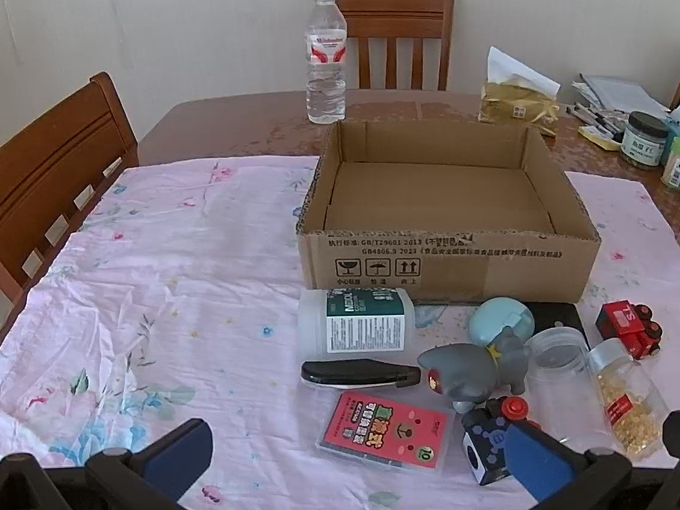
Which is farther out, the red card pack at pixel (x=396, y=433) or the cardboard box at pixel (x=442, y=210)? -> the cardboard box
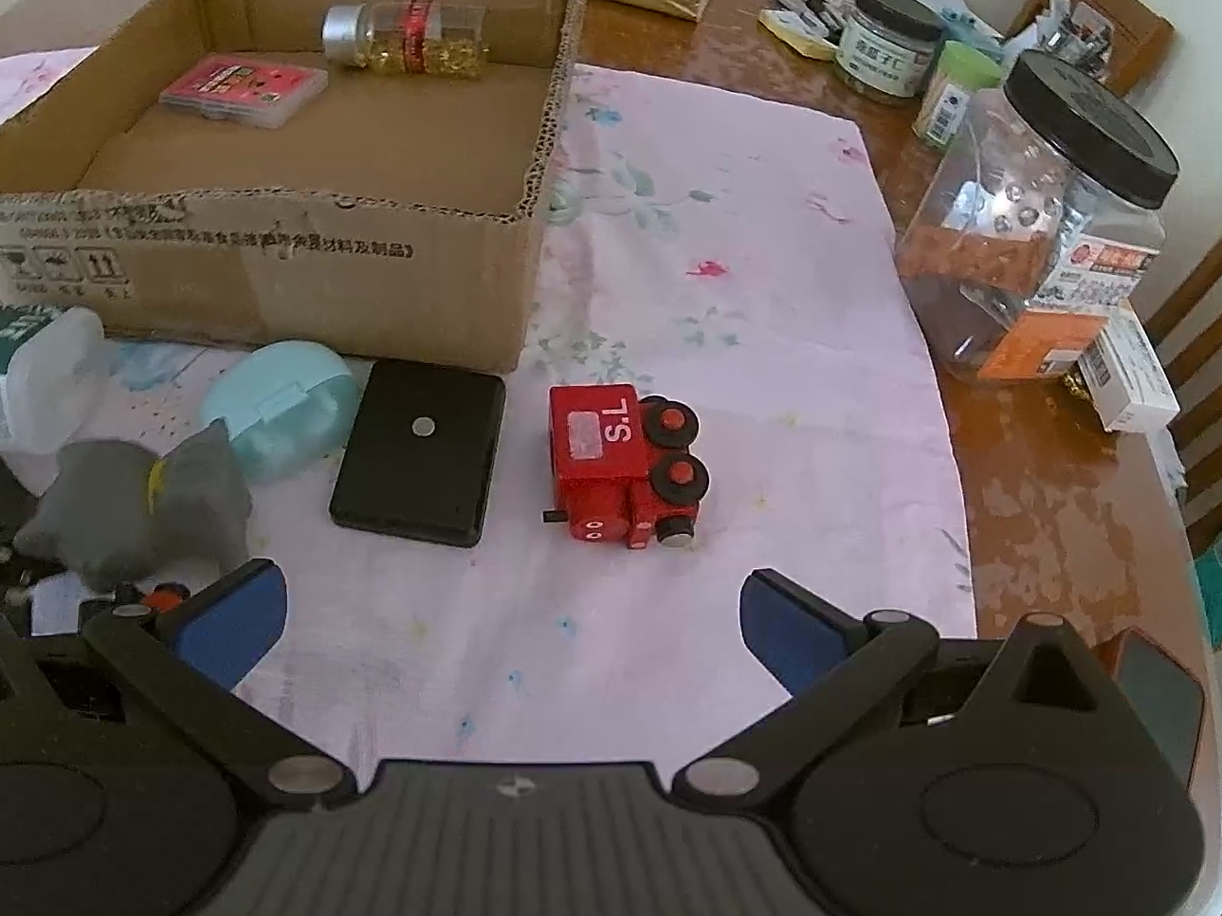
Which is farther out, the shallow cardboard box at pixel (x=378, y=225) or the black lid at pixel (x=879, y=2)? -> the black lid
